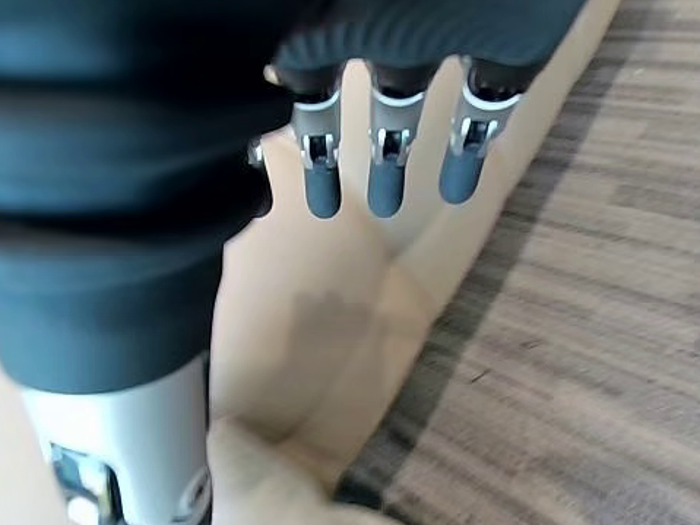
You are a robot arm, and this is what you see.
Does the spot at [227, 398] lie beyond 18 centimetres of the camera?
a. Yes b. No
a
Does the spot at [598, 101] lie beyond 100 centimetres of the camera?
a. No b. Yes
a
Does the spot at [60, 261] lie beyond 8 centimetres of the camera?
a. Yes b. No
b
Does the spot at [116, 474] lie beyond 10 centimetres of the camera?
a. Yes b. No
b
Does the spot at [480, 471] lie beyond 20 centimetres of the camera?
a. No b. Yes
b
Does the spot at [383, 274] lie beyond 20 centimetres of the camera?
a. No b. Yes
b
